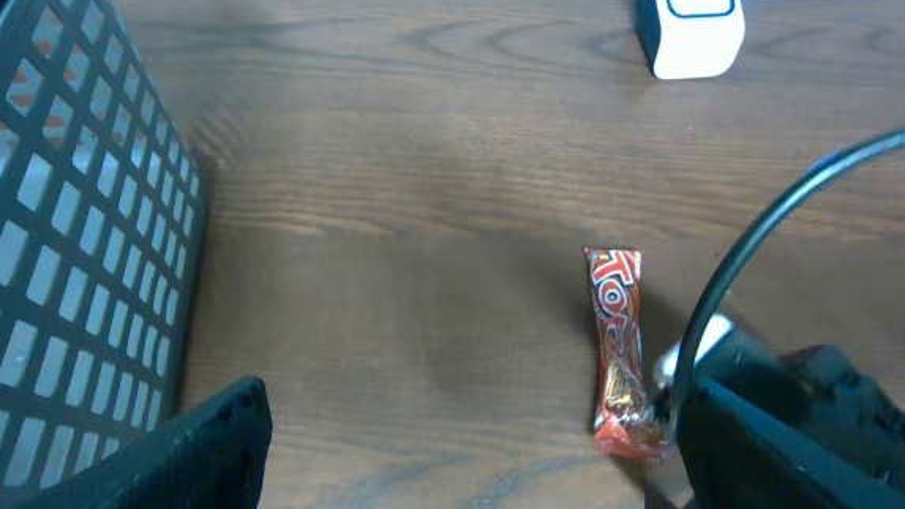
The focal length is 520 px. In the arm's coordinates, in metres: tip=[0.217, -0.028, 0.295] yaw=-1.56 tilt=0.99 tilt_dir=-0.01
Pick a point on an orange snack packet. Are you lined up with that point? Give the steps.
Orange snack packet: pixel (627, 429)
Where the gripper would land if it went straight down: (455, 493)
Offset right in the picture ≈ 0.118 m
Offset up in the picture ≈ 0.040 m
Picture right, in the arm's axes = (cos(yaw), sin(yaw)) = (cos(-1.56), sin(-1.56)) = (0.011, -1.000)
Picture up, in the arm's axes = (-sin(yaw), cos(yaw)) = (1.000, 0.011)
Move = offset right × picture right + offset up × picture up = 0.118 × (0.011, -1.000) + 0.040 × (1.000, 0.011) = (0.041, -0.118) m
Target = tip + move = (0.217, -0.028) + (0.041, -0.118) = (0.258, -0.146) m
Length of the move = √(0.041² + (-0.118)²) = 0.125 m
Lined up (within 0.02 m)? 0.125 ≥ 0.02, so no
